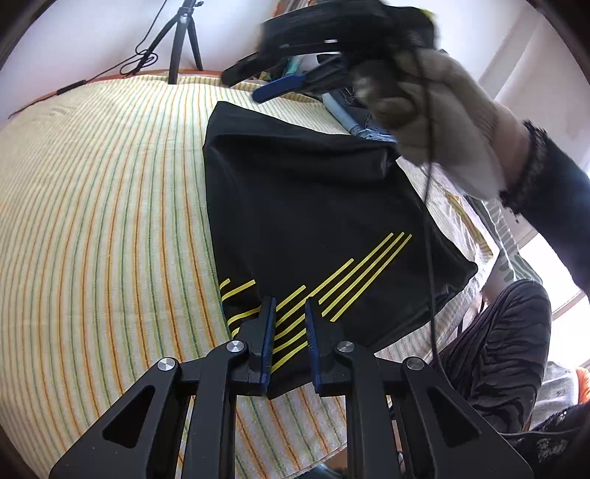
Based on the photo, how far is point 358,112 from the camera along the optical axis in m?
0.34

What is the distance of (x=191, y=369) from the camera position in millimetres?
65

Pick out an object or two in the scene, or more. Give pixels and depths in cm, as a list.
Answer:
- folded black pants [313, 221]: 16.8 cm

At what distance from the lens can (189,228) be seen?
13.7 cm

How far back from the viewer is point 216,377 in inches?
2.37

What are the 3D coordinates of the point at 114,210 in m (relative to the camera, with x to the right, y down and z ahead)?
(-0.121, -0.025, 0.121)

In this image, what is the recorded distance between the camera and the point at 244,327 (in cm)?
9.0

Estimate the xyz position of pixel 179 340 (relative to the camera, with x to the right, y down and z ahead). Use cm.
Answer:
(-5.7, 4.7, 9.9)

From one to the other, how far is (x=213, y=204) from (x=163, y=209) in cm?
3.6

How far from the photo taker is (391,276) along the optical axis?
0.17 m

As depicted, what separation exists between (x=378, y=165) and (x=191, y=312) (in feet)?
0.75

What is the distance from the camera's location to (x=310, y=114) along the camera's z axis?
35.0cm

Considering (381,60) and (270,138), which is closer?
(381,60)

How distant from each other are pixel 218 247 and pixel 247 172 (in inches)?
2.72

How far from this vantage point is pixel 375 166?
228 millimetres

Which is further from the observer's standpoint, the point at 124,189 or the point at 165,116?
the point at 165,116

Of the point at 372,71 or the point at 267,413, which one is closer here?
the point at 267,413

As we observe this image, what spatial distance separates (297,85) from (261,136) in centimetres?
7.3
